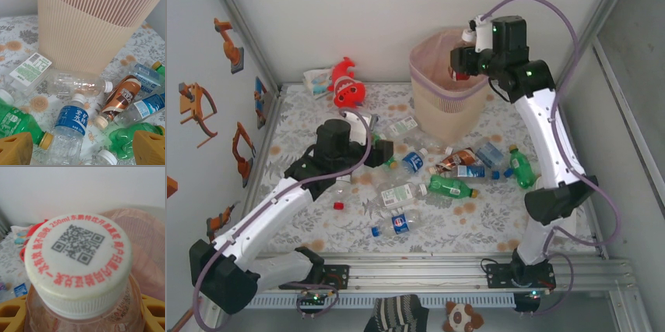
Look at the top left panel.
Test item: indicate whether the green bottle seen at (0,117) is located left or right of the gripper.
Left, judging by the image.
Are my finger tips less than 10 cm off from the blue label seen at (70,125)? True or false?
false
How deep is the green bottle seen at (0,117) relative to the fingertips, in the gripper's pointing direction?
Looks like 142 mm.
